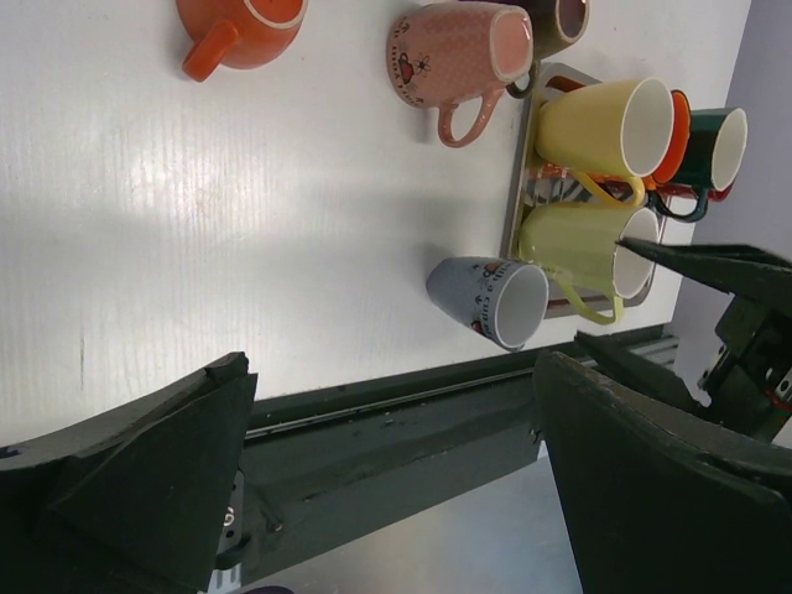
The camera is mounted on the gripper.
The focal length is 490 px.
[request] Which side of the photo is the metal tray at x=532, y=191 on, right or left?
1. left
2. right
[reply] 2
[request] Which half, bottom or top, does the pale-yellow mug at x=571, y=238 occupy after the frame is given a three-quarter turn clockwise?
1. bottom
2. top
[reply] 2
